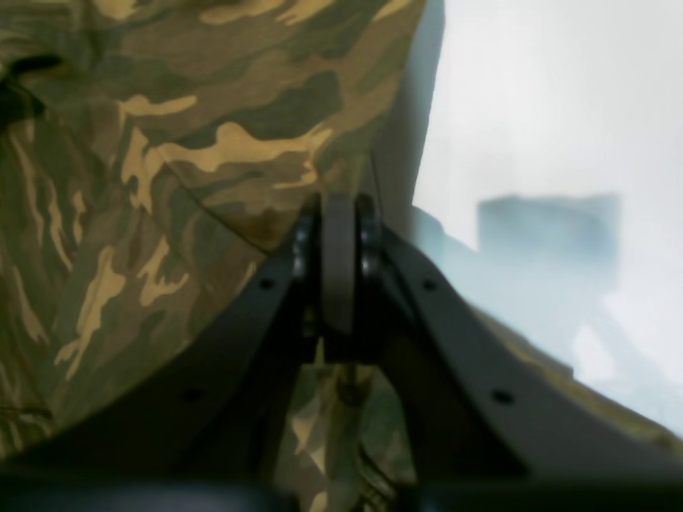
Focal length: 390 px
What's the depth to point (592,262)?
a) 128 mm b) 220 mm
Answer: a) 128 mm
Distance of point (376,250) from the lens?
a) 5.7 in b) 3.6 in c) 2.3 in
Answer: b) 3.6 in
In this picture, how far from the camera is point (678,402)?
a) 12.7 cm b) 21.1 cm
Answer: a) 12.7 cm
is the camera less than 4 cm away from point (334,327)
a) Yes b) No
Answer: b) No
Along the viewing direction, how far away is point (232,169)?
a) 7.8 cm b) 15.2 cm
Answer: b) 15.2 cm
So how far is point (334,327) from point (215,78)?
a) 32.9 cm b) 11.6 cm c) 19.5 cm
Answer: b) 11.6 cm
